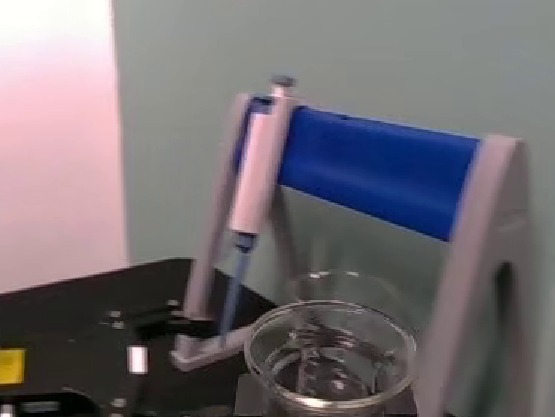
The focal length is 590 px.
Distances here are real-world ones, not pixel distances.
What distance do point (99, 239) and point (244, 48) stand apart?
0.539 metres

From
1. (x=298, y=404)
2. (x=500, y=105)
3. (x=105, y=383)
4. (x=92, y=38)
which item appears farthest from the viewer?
(x=92, y=38)

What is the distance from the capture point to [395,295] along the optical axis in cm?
51.7

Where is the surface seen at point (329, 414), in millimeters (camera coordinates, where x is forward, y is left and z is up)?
(138, -12, -49)

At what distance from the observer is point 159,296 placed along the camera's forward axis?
735mm

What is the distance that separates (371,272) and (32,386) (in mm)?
352

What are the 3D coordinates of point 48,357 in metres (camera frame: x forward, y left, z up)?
(0.358, 0.137, -0.090)

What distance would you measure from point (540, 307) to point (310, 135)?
0.226 metres

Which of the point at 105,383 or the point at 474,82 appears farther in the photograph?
the point at 474,82

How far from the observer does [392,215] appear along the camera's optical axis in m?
0.412

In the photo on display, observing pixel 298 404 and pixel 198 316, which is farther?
pixel 198 316

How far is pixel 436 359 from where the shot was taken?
368 mm

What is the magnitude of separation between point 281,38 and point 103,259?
630 mm

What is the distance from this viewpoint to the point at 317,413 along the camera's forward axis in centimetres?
13.8

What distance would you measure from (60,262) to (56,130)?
238mm

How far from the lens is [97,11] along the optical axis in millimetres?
975

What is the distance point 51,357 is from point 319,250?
356 millimetres

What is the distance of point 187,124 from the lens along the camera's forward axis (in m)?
0.852

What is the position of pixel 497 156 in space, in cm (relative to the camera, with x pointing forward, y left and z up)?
(34.8, -13.2, 3.1)

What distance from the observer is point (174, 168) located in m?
0.908

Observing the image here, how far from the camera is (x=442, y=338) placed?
36.5cm

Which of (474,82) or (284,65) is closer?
(474,82)

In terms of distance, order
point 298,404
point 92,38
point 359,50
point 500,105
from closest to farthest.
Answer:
point 298,404 < point 500,105 < point 359,50 < point 92,38
